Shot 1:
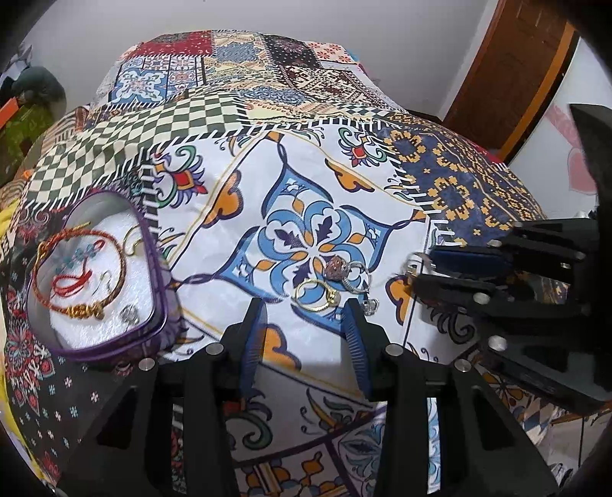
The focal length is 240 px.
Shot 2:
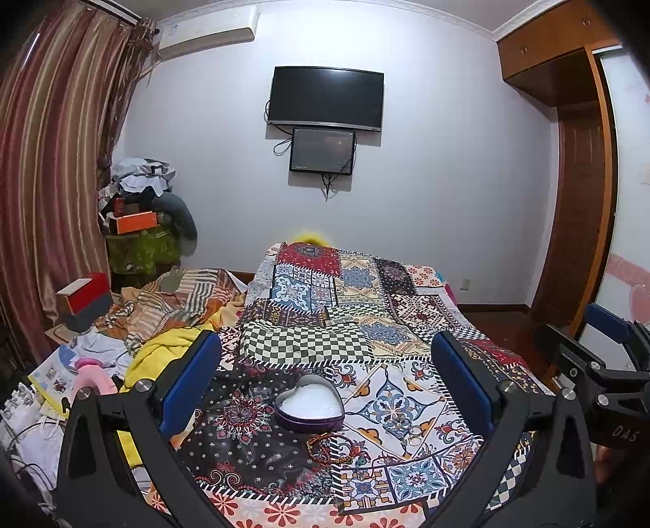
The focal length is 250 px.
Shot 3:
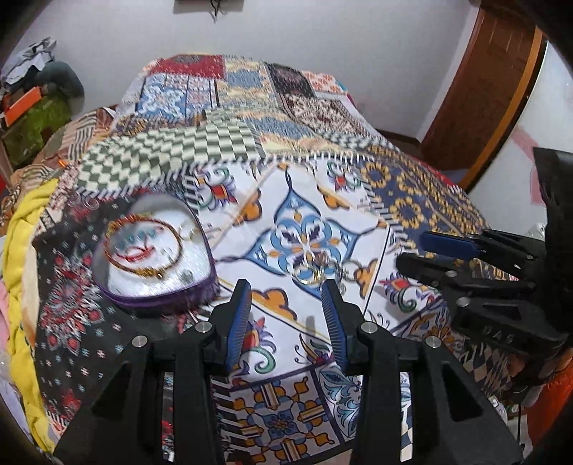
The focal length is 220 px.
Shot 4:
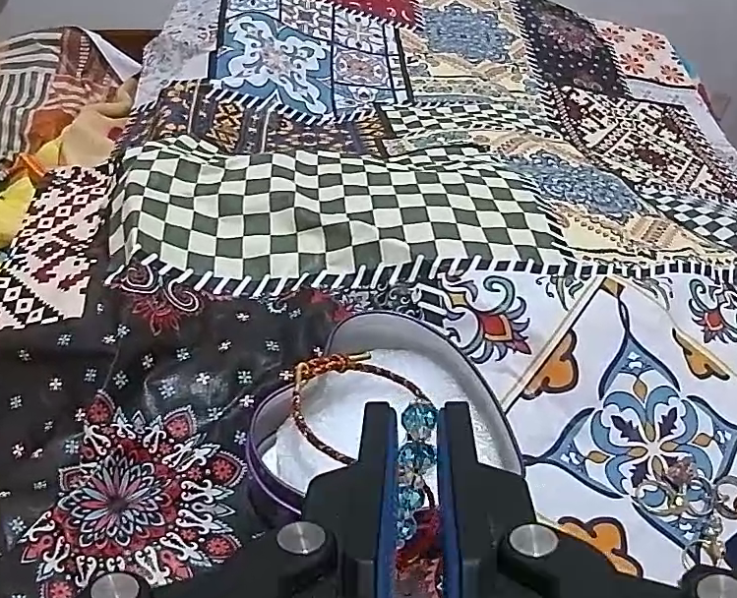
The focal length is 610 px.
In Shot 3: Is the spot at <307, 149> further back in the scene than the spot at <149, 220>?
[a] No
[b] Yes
b
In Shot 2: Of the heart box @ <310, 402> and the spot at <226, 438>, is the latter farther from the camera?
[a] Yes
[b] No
b
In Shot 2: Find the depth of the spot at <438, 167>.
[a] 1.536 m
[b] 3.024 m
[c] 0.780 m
a
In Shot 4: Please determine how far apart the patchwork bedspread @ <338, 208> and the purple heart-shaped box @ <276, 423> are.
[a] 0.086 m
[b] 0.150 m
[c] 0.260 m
b
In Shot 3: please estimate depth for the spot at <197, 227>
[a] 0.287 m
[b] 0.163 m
b
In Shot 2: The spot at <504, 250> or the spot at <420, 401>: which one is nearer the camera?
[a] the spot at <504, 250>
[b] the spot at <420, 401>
b
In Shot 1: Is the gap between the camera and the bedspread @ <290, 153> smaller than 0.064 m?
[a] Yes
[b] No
b
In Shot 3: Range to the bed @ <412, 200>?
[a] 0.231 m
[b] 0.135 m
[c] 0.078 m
a
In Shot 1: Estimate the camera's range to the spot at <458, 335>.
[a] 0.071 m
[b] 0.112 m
b
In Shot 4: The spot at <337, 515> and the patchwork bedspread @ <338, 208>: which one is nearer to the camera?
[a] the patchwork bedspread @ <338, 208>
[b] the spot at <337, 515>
b
